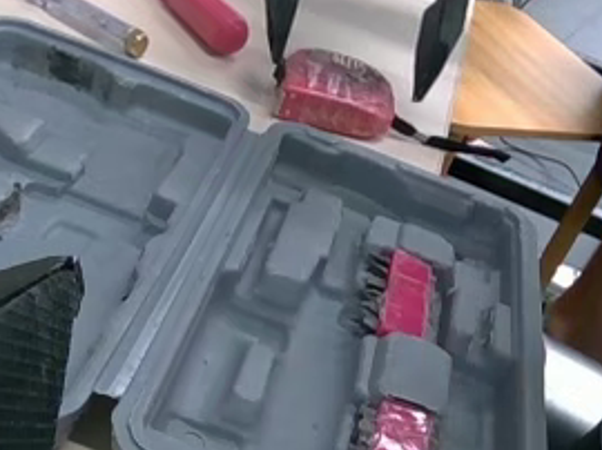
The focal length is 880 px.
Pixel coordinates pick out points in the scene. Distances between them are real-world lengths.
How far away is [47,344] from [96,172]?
0.235m

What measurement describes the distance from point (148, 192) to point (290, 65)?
0.144 m

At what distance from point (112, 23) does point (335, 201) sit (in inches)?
6.33

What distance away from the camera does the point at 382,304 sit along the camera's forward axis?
30.0 centimetres

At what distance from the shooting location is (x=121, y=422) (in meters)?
0.220

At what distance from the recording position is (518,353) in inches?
11.97

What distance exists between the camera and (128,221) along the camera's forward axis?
302mm

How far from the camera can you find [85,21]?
0.423m

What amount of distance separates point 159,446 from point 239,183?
0.133 m

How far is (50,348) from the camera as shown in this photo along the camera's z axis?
9.2 centimetres

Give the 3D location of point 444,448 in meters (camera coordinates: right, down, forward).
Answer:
(0.044, 0.066, 0.260)

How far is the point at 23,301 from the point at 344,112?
1.145 feet

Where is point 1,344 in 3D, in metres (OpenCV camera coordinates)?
(-0.027, 0.011, 0.079)

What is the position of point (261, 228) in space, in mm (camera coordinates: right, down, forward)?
(-13, 1, 317)

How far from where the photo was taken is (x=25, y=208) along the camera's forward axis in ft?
0.959

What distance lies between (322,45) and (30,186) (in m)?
0.244

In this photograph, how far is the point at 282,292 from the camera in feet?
0.964

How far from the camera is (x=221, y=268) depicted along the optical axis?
28.8 cm
